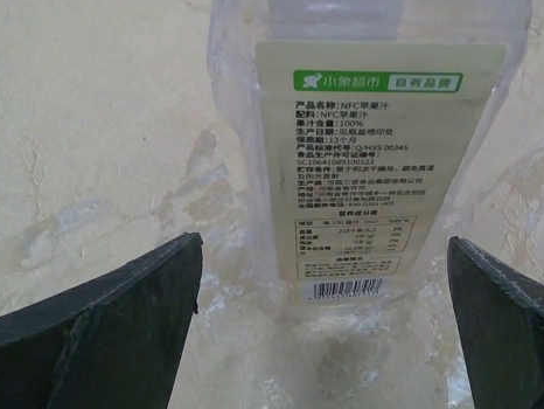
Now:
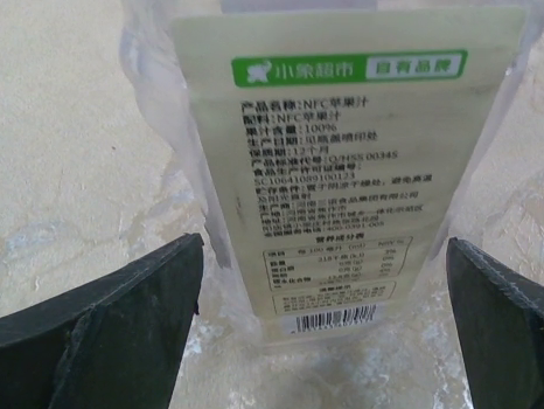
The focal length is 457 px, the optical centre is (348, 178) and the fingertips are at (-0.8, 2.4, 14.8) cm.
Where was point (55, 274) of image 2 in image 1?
[98, 243]
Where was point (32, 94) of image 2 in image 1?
[72, 94]
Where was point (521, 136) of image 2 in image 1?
[510, 122]
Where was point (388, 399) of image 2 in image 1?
[388, 356]
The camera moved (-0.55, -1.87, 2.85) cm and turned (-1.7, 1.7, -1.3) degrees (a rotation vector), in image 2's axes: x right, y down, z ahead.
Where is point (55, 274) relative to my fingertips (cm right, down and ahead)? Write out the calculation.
In image 1: (98, 243)
Lens distortion: small
With the camera's turn undone = (98, 243) rotated by (1.7, -1.7, 1.3) degrees = (80, 224)
Parallax in y = 224 − 274 = -50 px
Pixels from centre = 224 − 178 = 46 px
Depth = (focal length × move down − pixels from centre × move ahead) / parallax = (457 × (-1.87) − 46 × 2.85) / (-50) = (-854.59 − 131.1) / (-50) = -985.69 / (-50) = 19.7 cm
Right of the camera ≈ -12.8 cm
Down from the camera ≈ 4.2 cm
From the fingertips = (right, down, depth) − fingertips = (-12.8, 4.2, 19.7) − (-0.8, 2.4, 14.8) = (-12.0, 1.8, 4.9) cm
Between the fingers? no
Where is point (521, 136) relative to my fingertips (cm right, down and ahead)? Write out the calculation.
In image 1: (510, 122)
Lens distortion: small
With the camera's turn undone = (510, 122) rotated by (1.7, -1.7, 1.3) degrees = (497, 112)
Parallax in x = 497 − 521 = -24 px
Pixels from centre = 497 − 348 = 149 px
Depth = (focal length × move right − pixels from centre × move ahead) / parallax = (457 × (-0.55) − 149 × 2.85) / (-24) = (-251.35 − 424.65) / (-24) = -676 / (-24) = 28.2 cm
Right of the camera = (x − centre x) × depth / focal length = (521 − 348) × 28.2 / 457 = 10.7 cm
Down from the camera = (y − centre y) × depth / focal length = (136 − 178) × 28.2 / 457 = -2.6 cm
From the fingertips = (right, down, depth) − fingertips = (10.7, -2.6, 28.2) − (-0.8, 2.4, 14.8) = (11.5, -5.0, 13.4) cm
Between the fingers? no
